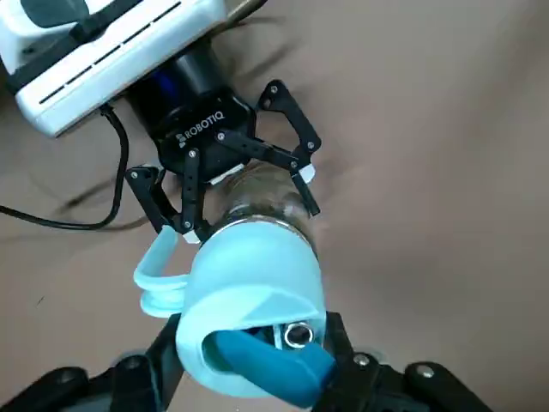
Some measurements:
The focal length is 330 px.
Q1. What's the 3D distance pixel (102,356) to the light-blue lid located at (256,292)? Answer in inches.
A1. 12.9 inches

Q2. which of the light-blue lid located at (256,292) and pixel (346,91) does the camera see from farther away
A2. Pixel (346,91)

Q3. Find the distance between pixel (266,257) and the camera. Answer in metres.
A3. 0.133 metres

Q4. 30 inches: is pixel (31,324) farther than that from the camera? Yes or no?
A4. No

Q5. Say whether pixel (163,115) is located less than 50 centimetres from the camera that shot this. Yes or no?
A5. Yes

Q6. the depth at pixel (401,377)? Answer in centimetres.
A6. 10.3 centimetres

